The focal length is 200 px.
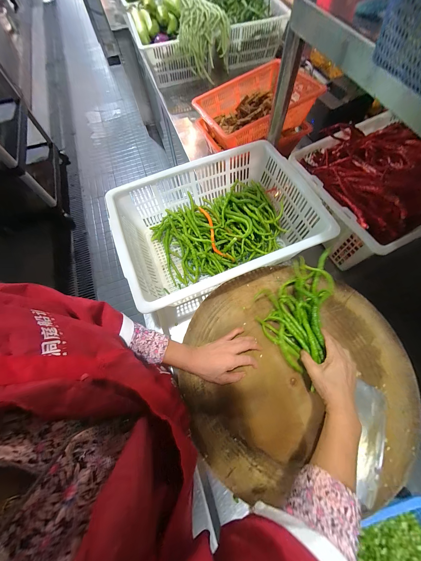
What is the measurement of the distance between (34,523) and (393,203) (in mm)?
659

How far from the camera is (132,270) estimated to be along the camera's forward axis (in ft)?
1.42

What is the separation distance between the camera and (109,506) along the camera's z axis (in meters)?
0.14

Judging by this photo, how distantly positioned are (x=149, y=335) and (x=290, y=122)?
777 mm

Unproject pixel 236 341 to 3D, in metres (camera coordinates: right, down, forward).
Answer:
(0.055, 0.128, 0.413)

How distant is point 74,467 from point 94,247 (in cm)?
174.5

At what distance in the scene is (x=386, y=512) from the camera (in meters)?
0.33

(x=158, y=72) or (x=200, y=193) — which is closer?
(x=200, y=193)

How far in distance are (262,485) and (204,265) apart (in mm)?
475

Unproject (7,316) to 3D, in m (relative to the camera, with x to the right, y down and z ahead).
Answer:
(-0.196, 0.035, 0.190)

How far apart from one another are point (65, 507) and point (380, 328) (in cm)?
56.4

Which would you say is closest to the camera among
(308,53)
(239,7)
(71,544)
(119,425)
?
(71,544)

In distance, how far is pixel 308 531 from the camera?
8.99 inches

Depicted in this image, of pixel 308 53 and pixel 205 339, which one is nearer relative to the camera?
pixel 205 339

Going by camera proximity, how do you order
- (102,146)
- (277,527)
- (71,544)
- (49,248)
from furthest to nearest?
(102,146) → (49,248) → (277,527) → (71,544)

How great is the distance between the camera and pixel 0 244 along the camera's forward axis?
150.3cm

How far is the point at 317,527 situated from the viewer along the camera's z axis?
22.9 centimetres

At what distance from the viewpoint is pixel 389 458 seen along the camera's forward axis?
0.35 meters

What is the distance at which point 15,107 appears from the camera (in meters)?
1.57

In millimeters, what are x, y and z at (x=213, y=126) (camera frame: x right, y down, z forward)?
(9, -485, 619)

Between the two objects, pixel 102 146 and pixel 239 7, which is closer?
pixel 239 7

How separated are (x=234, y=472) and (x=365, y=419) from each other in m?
0.27

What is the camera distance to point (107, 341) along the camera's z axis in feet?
0.93
